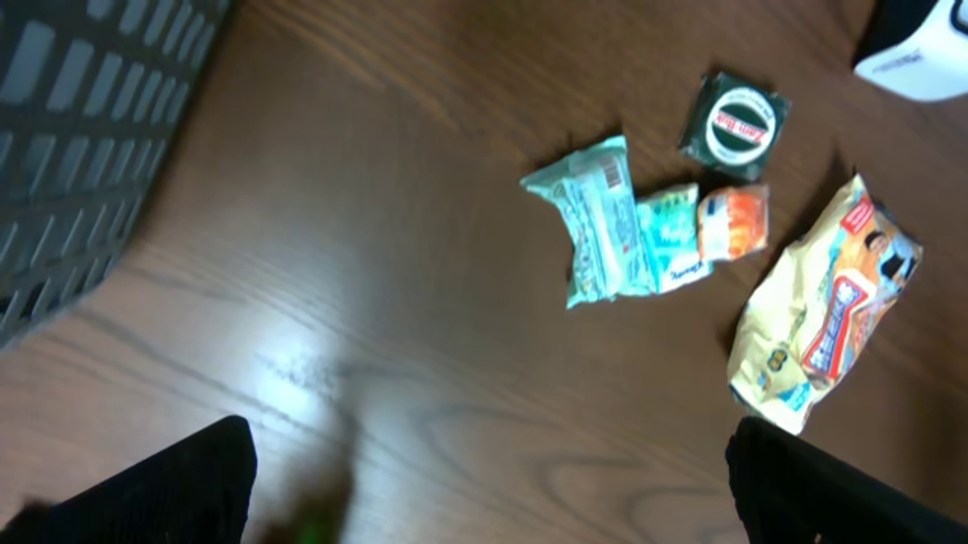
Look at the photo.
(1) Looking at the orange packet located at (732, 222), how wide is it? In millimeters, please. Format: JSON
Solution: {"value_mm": 53}
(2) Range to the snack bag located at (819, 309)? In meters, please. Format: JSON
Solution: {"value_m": 0.394}
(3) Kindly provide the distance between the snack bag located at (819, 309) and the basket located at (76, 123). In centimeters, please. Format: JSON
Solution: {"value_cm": 48.8}
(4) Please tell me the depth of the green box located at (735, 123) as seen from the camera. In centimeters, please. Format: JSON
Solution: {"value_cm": 36.7}
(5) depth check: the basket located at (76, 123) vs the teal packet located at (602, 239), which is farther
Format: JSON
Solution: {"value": "teal packet"}
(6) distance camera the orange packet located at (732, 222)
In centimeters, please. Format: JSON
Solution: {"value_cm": 35.4}
